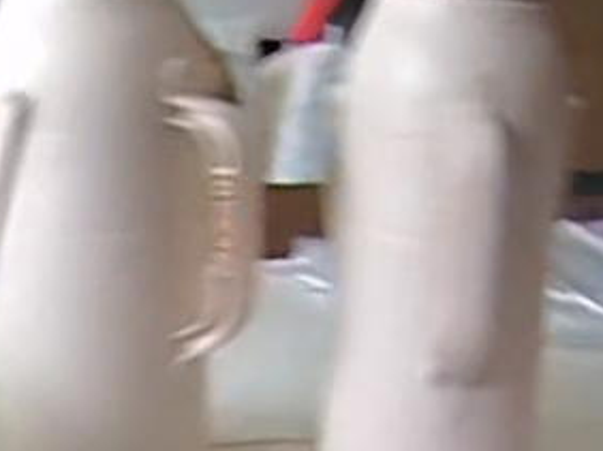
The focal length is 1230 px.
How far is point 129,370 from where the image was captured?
72.3cm

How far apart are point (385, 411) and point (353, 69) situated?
0.660ft

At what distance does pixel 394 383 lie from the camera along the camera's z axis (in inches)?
28.24

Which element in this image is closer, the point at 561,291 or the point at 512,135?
the point at 512,135

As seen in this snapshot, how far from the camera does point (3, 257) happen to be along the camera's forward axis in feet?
2.339

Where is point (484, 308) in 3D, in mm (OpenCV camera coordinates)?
(103, 47, 688)

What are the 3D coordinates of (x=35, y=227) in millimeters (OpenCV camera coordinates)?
(-150, 2, 700)

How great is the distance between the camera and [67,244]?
703 millimetres

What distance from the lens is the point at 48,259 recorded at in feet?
2.310

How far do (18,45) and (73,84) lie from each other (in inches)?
1.55

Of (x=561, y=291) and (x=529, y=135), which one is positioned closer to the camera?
(x=529, y=135)

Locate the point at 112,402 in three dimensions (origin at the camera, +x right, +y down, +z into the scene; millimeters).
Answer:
(-111, 105, 721)

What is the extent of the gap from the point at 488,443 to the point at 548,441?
184 millimetres

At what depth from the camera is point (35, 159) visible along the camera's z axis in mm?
688

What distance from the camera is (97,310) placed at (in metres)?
0.713

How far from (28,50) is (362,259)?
0.721 ft

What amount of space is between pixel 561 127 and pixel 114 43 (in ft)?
0.851

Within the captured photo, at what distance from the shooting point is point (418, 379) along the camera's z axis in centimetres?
70.7

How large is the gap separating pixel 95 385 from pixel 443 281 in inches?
8.39

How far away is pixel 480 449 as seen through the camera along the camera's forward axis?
727 millimetres
